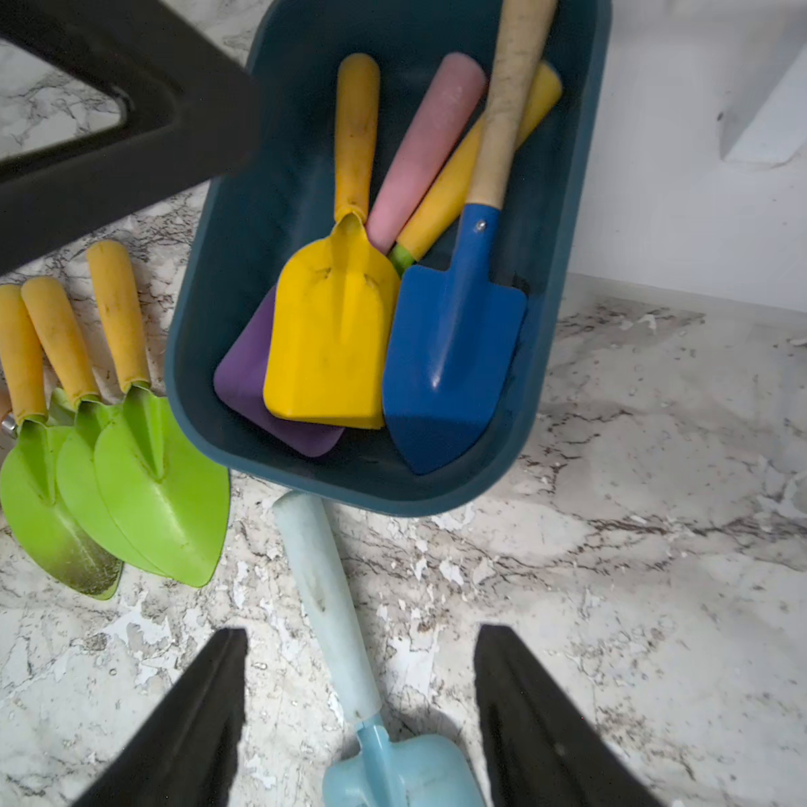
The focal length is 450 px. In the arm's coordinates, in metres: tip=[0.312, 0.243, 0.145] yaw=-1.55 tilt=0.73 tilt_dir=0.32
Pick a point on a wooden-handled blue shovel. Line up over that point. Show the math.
Wooden-handled blue shovel: pixel (456, 326)
Going straight down, the gripper lands at: (422, 576)
Error right in the picture ≈ 0.022 m
Error up in the picture ≈ 0.110 m
Picture right, in the arm's axes = (cos(yaw), sin(yaw)) = (cos(-1.55), sin(-1.55)) = (0.021, -1.000)
Picture up, in the arm's axes = (-sin(yaw), cos(yaw)) = (1.000, 0.021)
Move = error right × picture right + error up × picture up = 0.022 × (0.021, -1.000) + 0.110 × (1.000, 0.021) = (0.110, -0.020) m
Target = tip + move = (0.312, 0.243) + (0.110, -0.020) = (0.422, 0.223) m
Distance to move = √(0.110² + (-0.020)²) = 0.112 m
Lined up already (within 0.02 m)? 0.112 ≥ 0.02, so no
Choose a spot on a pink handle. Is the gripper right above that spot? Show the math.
Pink handle: pixel (456, 88)
Going straight down, the gripper lands at: (422, 576)
Error right in the picture ≈ 0.027 m
Error up in the picture ≈ 0.213 m
Picture right, in the arm's axes = (cos(yaw), sin(yaw)) = (cos(-1.55), sin(-1.55)) = (0.021, -1.000)
Picture up, in the arm's axes = (-sin(yaw), cos(yaw)) = (1.000, 0.021)
Move = error right × picture right + error up × picture up = 0.027 × (0.021, -1.000) + 0.213 × (1.000, 0.021) = (0.214, -0.023) m
Target = tip + move = (0.312, 0.243) + (0.214, -0.023) = (0.526, 0.220) m
Distance to move = √(0.214² + (-0.023)²) = 0.215 m
Lined up (within 0.02 m)? 0.215 ≥ 0.02, so no
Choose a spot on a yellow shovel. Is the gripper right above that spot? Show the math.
Yellow shovel: pixel (339, 281)
Going straight down, the gripper lands at: (422, 576)
Error right in the picture ≈ -0.032 m
Error up in the picture ≈ 0.132 m
Picture right, in the arm's axes = (cos(yaw), sin(yaw)) = (cos(-1.55), sin(-1.55)) = (0.021, -1.000)
Picture up, in the arm's axes = (-sin(yaw), cos(yaw)) = (1.000, 0.021)
Move = error right × picture right + error up × picture up = -0.032 × (0.021, -1.000) + 0.132 × (1.000, 0.021) = (0.131, 0.035) m
Target = tip + move = (0.312, 0.243) + (0.131, 0.035) = (0.443, 0.278) m
Distance to move = √(0.131² + 0.035²) = 0.136 m
Lined up (within 0.02 m)? 0.136 ≥ 0.02, so no
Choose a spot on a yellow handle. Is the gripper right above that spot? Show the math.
Yellow handle: pixel (357, 71)
Going straight down, the gripper lands at: (422, 576)
Error right in the picture ≈ -0.025 m
Error up in the picture ≈ 0.252 m
Picture right, in the arm's axes = (cos(yaw), sin(yaw)) = (cos(-1.55), sin(-1.55)) = (0.021, -1.000)
Picture up, in the arm's axes = (-sin(yaw), cos(yaw)) = (1.000, 0.021)
Move = error right × picture right + error up × picture up = -0.025 × (0.021, -1.000) + 0.252 × (1.000, 0.021) = (0.251, 0.030) m
Target = tip + move = (0.312, 0.243) + (0.251, 0.030) = (0.563, 0.273) m
Distance to move = √(0.251² + 0.030²) = 0.253 m
Lined up (within 0.02 m)? 0.253 ≥ 0.02, so no
